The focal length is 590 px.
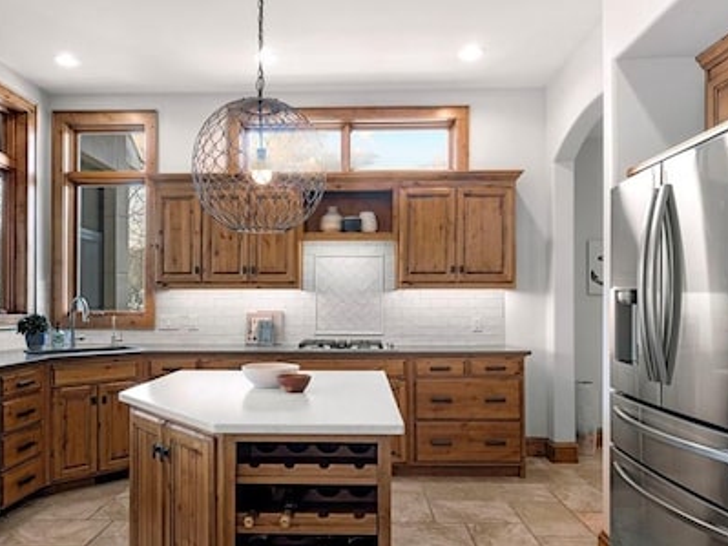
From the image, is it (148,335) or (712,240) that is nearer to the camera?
(712,240)

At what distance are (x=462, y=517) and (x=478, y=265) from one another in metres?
2.01

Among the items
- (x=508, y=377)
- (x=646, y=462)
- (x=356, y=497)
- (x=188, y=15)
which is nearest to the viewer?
(x=356, y=497)

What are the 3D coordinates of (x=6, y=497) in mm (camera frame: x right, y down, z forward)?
(-2195, 1378, 3514)

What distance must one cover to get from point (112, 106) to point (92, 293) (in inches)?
66.4

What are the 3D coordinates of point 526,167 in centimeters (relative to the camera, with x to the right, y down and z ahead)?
(141, -92, 520)

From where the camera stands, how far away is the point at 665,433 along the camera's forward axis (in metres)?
2.28

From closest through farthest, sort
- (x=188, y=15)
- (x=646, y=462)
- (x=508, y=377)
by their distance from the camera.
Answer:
1. (x=646, y=462)
2. (x=188, y=15)
3. (x=508, y=377)

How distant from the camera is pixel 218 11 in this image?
147 inches

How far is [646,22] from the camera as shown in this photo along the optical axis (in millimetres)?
2688

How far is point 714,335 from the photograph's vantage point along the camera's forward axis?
200 centimetres

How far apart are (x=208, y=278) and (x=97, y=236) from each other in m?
1.27

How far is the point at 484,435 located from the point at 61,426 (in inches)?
122

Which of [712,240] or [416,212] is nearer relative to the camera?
[712,240]

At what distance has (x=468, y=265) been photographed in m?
4.88

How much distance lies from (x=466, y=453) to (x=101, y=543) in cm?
260

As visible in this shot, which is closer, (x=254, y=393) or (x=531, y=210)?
(x=254, y=393)

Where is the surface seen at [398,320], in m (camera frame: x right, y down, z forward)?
(0.30, 0.42, 5.19)

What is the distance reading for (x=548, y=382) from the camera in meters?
5.09

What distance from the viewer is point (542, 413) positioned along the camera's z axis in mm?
5143

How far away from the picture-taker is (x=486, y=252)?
16.0ft

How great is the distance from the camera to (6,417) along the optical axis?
3.53m

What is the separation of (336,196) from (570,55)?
84.8 inches
